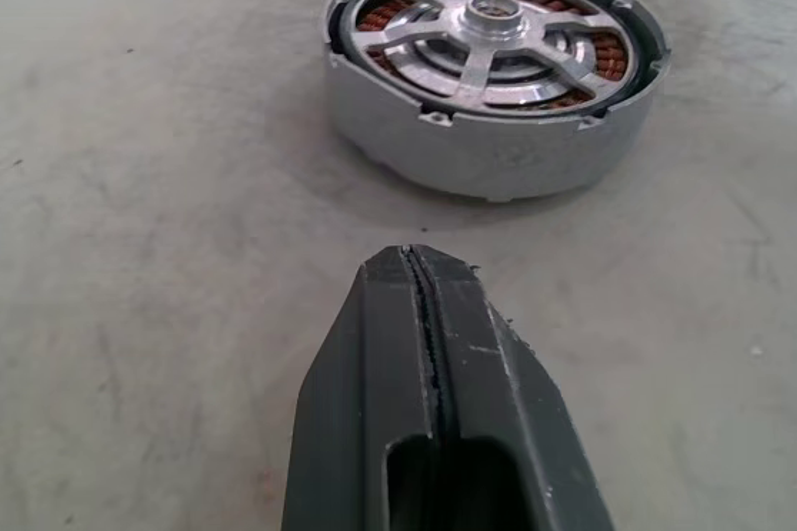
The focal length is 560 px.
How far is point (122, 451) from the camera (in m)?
0.100
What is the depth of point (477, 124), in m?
0.125
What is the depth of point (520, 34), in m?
0.148
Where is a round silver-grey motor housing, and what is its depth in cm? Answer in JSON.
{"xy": [496, 79], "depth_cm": 13.9}
